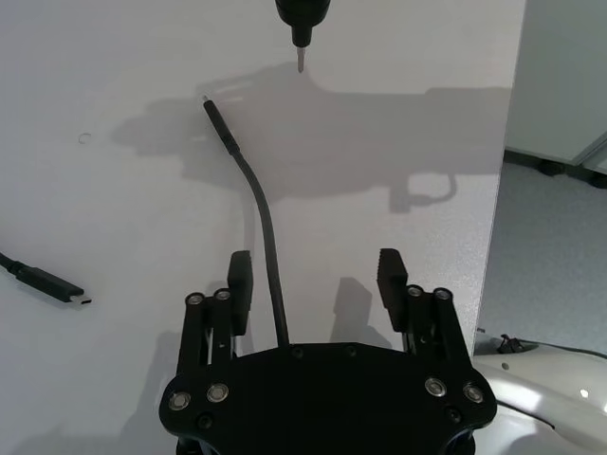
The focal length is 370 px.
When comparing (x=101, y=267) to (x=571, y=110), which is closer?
(x=101, y=267)

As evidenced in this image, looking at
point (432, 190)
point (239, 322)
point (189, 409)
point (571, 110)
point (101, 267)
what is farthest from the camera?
point (571, 110)

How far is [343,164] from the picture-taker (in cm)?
22.7

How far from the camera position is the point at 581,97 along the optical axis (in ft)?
2.982

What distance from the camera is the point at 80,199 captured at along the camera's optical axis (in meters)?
0.203

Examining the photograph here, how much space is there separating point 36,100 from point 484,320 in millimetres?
1080

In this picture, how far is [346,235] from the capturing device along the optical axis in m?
0.208

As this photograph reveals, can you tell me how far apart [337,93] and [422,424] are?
21.2 centimetres

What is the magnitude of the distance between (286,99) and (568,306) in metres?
1.158

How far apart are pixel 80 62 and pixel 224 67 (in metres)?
0.096

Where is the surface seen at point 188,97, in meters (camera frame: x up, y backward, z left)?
(0.085, -0.240, 0.074)

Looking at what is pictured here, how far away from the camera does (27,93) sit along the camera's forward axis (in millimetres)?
233

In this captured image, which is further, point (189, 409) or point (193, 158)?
point (193, 158)

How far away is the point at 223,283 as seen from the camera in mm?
190

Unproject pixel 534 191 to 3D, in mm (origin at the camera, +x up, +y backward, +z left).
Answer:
(123, -1196, -749)

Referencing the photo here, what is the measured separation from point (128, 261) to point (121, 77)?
5.20 inches

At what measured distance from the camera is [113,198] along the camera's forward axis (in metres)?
0.205

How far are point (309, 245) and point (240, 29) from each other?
174mm

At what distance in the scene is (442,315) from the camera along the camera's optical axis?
14.1cm

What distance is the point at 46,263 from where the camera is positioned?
0.608ft

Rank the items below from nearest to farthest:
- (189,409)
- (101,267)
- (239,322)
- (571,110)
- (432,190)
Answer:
(189,409) → (239,322) → (101,267) → (432,190) → (571,110)

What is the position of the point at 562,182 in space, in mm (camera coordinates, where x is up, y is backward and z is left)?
(154, -1217, -857)

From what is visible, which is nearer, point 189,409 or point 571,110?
point 189,409
